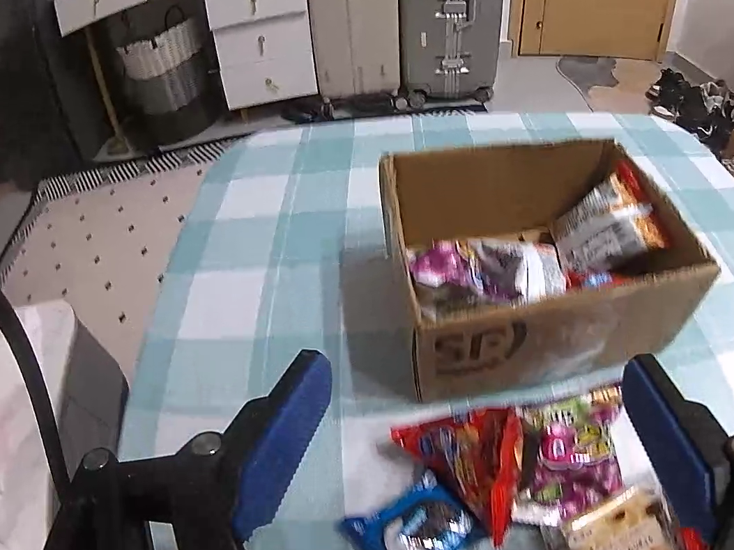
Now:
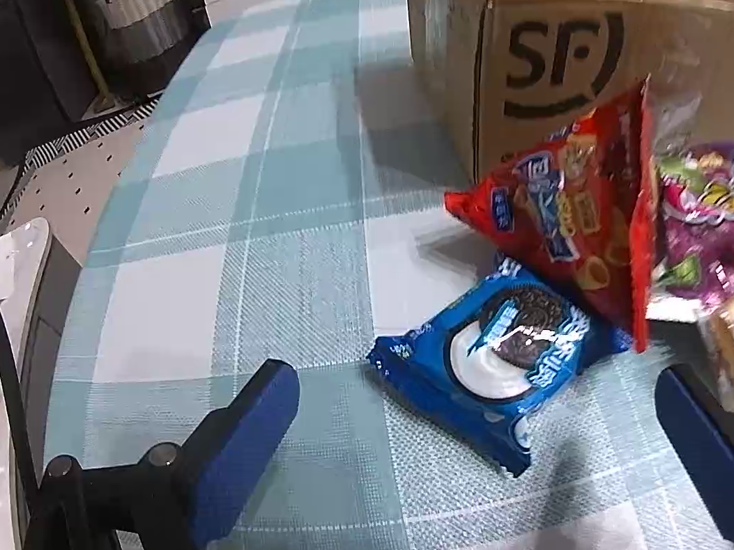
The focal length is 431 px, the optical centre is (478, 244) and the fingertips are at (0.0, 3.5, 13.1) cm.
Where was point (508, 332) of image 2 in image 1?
[418, 530]
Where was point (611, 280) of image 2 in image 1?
[483, 511]
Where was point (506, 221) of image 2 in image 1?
[429, 452]
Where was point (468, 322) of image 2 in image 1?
[396, 519]
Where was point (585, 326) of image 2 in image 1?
[470, 526]
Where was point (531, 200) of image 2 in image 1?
[442, 450]
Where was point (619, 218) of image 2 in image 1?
[489, 480]
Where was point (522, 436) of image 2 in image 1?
out of view
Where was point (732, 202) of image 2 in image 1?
[599, 445]
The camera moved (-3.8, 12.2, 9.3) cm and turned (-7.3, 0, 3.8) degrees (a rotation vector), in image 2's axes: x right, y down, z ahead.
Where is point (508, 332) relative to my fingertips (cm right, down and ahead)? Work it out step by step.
In image 1: (418, 530)
Lens distortion: too large to triangulate
Depth by eye ≈ 16.3 cm
Right of the camera = (x - centre x) * depth / focal length = (508 - 478) * 16.3 / 431 = 1.1 cm
Down from the camera = (y - centre y) * depth / focal length = (332 - 244) * 16.3 / 431 = 3.3 cm
From the fingertips = (right, down, depth) - fingertips = (1.1, 3.3, 16.3) - (0.0, 3.5, 13.1) = (1.1, -0.2, 3.2) cm
Is that point where the fingertips would close? no
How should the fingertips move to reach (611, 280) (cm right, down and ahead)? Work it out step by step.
In image 1: (483, 511)
Lens distortion: too large to triangulate
Depth by eye ≈ 16.1 cm
Right of the camera ≈ 5.2 cm
Down from the camera ≈ 1.4 cm
From the fingertips = (right, down, depth) - fingertips = (5.2, 1.4, 16.1) - (0.0, 3.5, 13.1) = (5.2, -2.1, 3.0) cm
Is that point where the fingertips would close? no
